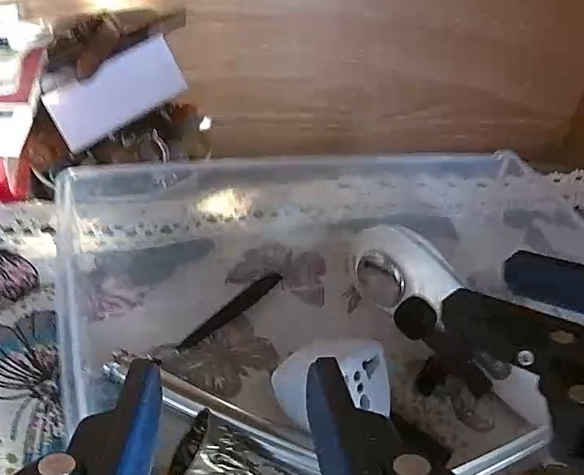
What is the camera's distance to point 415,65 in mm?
370

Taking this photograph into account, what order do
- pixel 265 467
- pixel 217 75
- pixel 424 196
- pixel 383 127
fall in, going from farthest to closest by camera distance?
pixel 383 127 > pixel 424 196 > pixel 217 75 > pixel 265 467

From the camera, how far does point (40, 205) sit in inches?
8.40

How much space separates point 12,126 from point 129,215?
0.248 ft

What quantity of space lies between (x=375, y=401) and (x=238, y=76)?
0.782 feet

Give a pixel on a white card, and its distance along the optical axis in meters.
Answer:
[115,100], 0.234 meters

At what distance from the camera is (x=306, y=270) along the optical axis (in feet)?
0.898

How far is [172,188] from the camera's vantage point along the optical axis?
236 millimetres

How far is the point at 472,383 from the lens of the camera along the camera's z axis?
218 mm

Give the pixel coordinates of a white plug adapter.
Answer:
(296, 382)

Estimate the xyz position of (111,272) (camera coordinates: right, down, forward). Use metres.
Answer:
(-0.092, 0.018, 0.241)

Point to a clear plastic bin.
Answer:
(284, 184)

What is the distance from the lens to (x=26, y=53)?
176 mm

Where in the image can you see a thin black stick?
(228, 313)

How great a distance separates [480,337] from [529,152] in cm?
39.9

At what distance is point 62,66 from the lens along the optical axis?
21.6 cm

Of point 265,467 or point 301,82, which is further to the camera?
point 301,82

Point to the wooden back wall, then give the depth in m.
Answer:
(356, 12), 0.325 m

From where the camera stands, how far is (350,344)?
188 mm

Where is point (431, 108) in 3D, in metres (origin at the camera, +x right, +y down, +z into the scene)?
(0.121, -0.110, 0.402)

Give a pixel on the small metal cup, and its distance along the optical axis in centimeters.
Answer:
(212,465), 16.8 centimeters

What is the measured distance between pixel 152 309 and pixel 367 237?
0.376ft

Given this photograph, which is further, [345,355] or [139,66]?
[139,66]
